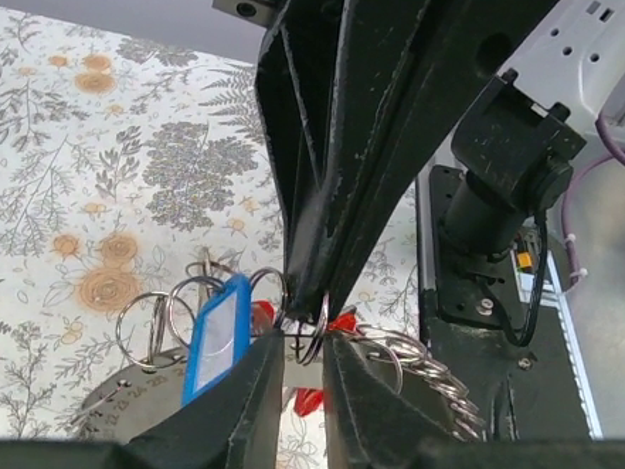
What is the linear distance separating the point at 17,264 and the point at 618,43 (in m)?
0.443

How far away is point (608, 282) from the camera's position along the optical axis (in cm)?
50.6

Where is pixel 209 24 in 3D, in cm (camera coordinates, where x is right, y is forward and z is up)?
(-13.0, 70.9, 26.3)

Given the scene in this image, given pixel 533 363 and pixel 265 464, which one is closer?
pixel 265 464

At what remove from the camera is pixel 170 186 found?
1.615 ft

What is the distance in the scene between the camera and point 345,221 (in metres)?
0.135

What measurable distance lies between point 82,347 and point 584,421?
1.170ft

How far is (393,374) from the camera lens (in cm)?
16.4

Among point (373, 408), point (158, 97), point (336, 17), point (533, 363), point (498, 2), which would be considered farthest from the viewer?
point (158, 97)

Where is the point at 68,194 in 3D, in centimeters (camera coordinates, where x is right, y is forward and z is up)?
(-20.3, 46.1, 3.3)

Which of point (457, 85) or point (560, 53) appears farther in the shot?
point (560, 53)

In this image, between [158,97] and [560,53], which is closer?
[560,53]

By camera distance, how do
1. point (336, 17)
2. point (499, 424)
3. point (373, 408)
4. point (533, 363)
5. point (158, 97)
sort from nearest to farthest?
1. point (373, 408)
2. point (336, 17)
3. point (499, 424)
4. point (533, 363)
5. point (158, 97)

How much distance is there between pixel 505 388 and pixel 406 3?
1.137 feet

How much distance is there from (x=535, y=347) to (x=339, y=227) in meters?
0.352

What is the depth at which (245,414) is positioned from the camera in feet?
0.284

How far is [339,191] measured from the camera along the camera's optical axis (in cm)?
13.1

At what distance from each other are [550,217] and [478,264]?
141 mm

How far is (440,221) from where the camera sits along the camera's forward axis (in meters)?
0.507

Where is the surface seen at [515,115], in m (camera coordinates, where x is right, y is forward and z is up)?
(0.144, 0.396, 0.084)

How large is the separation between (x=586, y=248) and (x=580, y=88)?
215 mm

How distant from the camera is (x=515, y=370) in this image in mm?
410

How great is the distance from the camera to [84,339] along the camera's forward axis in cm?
36.7
